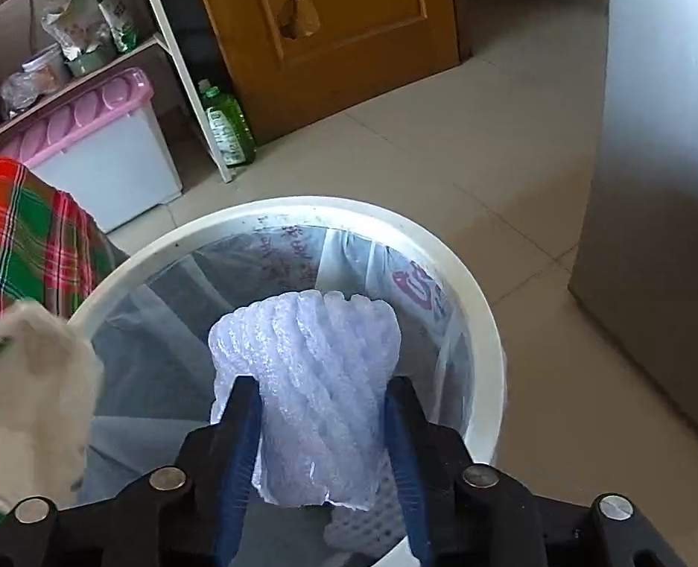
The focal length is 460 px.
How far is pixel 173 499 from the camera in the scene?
0.07 m

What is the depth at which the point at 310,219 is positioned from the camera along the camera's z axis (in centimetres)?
27.1

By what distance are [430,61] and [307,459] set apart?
4.850 feet

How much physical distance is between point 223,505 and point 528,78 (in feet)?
5.12

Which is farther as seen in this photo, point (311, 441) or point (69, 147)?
point (69, 147)

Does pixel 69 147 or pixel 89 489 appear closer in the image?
pixel 89 489

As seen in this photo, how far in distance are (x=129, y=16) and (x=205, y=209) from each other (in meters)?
0.61

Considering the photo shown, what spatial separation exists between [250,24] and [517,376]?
101.8 centimetres

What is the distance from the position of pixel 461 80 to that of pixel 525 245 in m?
0.76

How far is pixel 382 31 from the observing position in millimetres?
1211

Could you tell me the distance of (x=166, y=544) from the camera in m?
0.06

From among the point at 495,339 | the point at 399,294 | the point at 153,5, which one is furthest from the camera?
the point at 153,5

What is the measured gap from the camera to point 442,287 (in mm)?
217

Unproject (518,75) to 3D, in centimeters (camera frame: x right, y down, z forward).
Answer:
(57.6, -68.6, 134.8)

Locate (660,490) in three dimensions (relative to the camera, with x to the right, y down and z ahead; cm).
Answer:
(44.3, 28.9, 48.8)

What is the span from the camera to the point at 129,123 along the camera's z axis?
947 millimetres

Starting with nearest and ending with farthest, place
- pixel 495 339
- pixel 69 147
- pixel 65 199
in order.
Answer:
pixel 495 339 < pixel 65 199 < pixel 69 147

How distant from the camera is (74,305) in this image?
0.33m

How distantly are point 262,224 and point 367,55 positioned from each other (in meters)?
1.16

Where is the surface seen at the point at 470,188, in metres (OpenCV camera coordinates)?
(0.275, -0.213, 0.997)

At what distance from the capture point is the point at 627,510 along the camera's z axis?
0.06 m

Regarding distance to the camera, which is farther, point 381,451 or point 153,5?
point 153,5

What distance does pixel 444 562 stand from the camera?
0.210 feet
